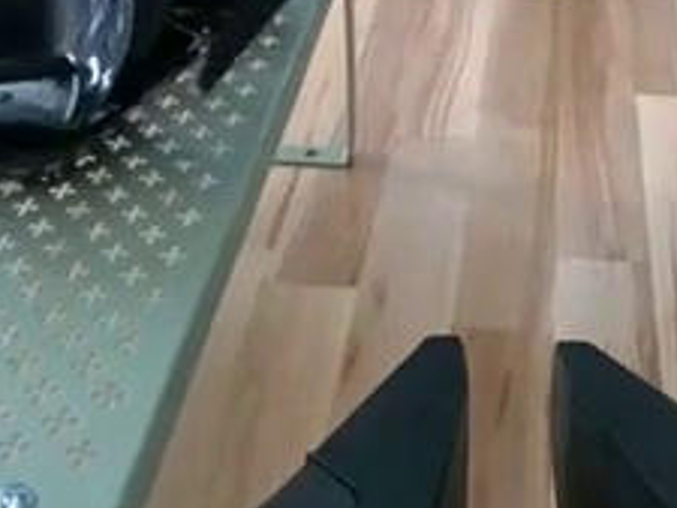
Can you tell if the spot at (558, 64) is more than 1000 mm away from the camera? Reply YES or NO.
NO

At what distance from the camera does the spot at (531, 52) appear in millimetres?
Roughly 590 mm.

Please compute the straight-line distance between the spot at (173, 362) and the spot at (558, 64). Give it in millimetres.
Somewhere around 406 mm.

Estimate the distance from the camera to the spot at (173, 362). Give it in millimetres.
The spot at (173, 362) sits about 236 mm away.

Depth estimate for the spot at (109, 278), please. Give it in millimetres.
It's about 258 mm away.

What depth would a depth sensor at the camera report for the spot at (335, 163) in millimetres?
The depth is 513 mm.

